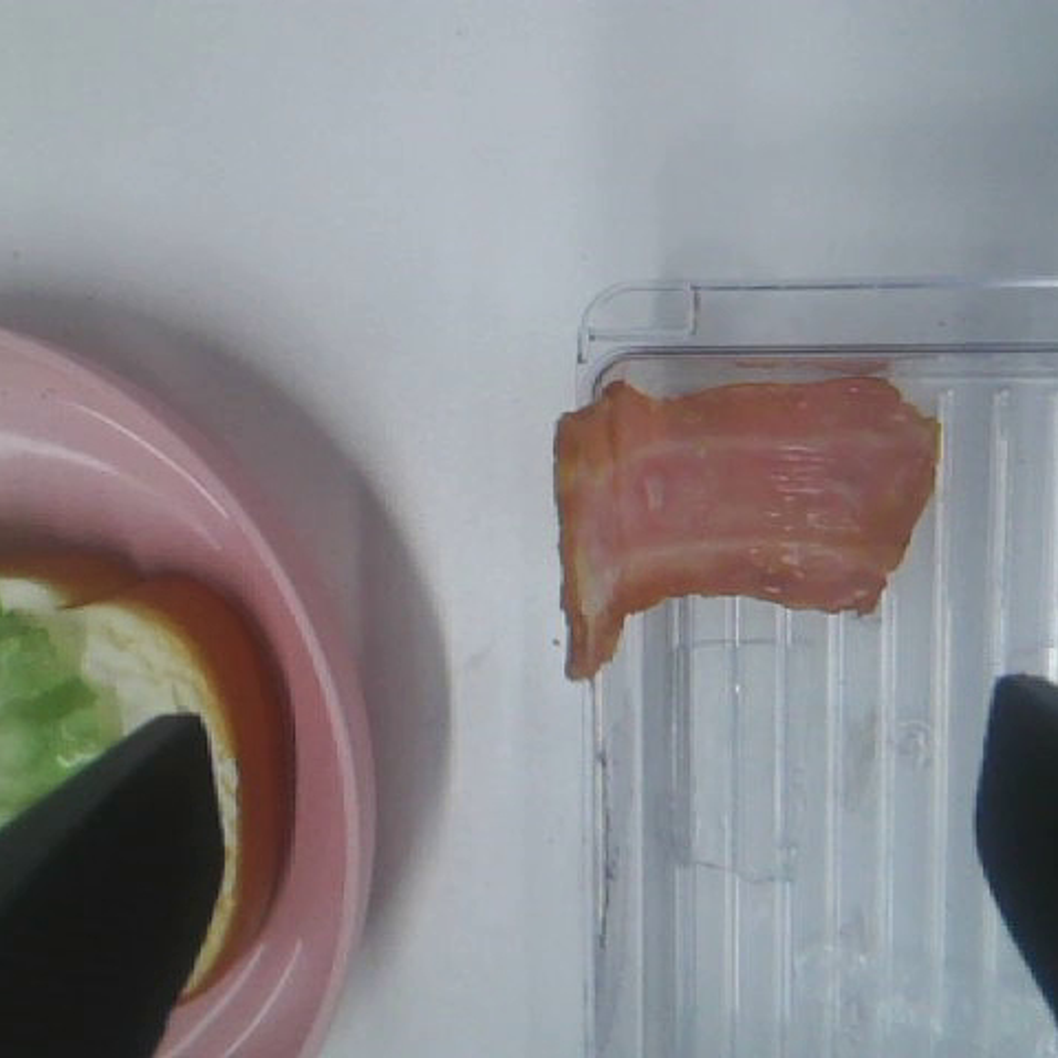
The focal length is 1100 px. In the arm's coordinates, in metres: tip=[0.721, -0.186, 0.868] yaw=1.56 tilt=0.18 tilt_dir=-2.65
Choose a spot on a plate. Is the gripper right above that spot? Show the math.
Plate: at (7, 441)
Where the gripper would land: (599, 634)
Offset right in the image: about -0.142 m
Offset up in the image: about 0.011 m
Image right, in the arm's axes = (cos(yaw), sin(yaw)) = (cos(1.56), sin(1.56)) = (0.011, 1.000)
Image up, in the arm's axes = (-sin(yaw), cos(yaw)) = (-1.000, 0.011)
Move = offset right * image right + offset up * image up = -0.142 * (0.011, 1.000) + 0.011 * (-1.000, 0.011) = (-0.013, -0.142) m
Target = tip + move = (0.721, -0.186) + (-0.013, -0.142) = (0.708, -0.328) m
Length of the move = sqrt((-0.013)^2 + (-0.142)^2) = 0.143 m
Lined up (within 0.02 m)? 0.143 >= 0.02, so no
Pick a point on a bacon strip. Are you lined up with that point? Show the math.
Bacon strip: at (765, 490)
Where the gripper would land: (599, 634)
Offset right in the image: about 0.031 m
Offset up in the image: about 0.008 m
Image right, in the arm's axes = (cos(yaw), sin(yaw)) = (cos(1.56), sin(1.56)) = (0.011, 1.000)
Image up, in the arm's axes = (-sin(yaw), cos(yaw)) = (-1.000, 0.011)
Move = offset right * image right + offset up * image up = 0.031 * (0.011, 1.000) + 0.008 * (-1.000, 0.011) = (-0.008, 0.031) m
Target = tip + move = (0.721, -0.186) + (-0.008, 0.031) = (0.713, -0.155) m
Length of the move = sqrt((-0.008)^2 + 0.031^2) = 0.032 m
Lined up (within 0.02 m)? 0.032 >= 0.02, so no
